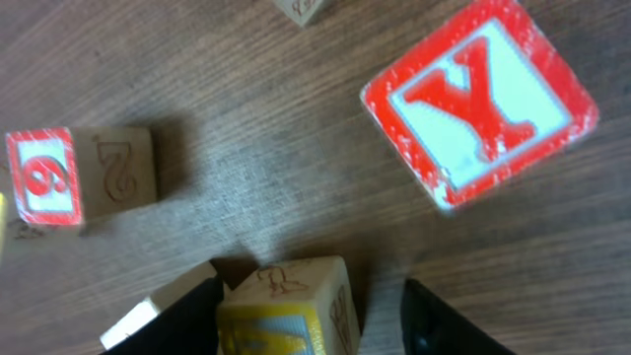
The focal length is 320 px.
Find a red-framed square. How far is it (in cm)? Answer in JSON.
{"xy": [535, 49], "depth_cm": 5.4}
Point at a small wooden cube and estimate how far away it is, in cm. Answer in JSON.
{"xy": [82, 168], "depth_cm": 9.6}
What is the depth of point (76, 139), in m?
0.095
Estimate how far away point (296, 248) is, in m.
0.108
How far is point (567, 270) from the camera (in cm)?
8.4
